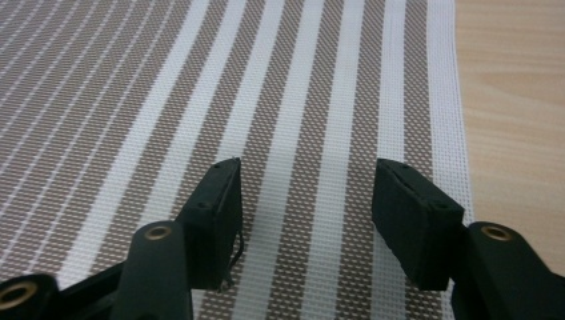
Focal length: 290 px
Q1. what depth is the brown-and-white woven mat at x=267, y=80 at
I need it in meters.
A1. 0.145 m

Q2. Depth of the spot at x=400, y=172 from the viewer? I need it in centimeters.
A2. 8.2 cm

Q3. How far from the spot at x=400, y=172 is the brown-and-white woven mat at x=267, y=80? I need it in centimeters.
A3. 8.7 cm

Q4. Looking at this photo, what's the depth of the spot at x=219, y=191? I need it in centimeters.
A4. 7.4 cm

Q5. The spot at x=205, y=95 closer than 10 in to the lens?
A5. yes

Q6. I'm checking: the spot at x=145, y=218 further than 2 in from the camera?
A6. yes

